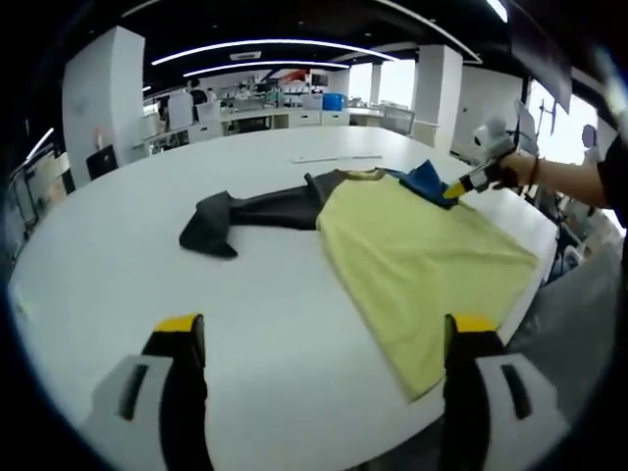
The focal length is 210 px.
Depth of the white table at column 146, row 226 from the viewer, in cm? 29.5 centimeters
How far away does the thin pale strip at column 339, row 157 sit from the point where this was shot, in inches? 23.3 inches
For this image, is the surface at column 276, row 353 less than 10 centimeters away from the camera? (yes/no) no
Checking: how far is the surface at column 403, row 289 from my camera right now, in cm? 21.4 centimeters
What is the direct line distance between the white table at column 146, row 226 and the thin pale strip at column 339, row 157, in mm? 533 millimeters
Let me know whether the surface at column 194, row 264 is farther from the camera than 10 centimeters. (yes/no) yes
